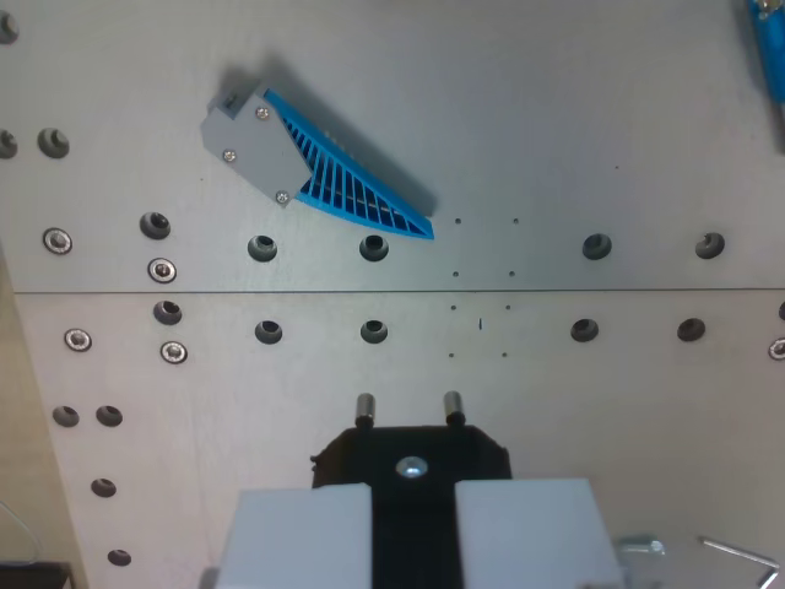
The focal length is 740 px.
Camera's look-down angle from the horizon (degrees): 63
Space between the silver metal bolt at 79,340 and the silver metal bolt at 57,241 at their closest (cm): 5.6
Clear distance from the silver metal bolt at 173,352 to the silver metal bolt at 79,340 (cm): 4.5
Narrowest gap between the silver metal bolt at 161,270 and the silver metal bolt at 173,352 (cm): 4.5
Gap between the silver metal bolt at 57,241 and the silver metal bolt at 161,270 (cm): 4.6
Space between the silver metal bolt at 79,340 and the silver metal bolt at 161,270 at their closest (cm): 6.4
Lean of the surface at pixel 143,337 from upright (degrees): 90
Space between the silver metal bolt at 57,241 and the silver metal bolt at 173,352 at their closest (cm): 8.4
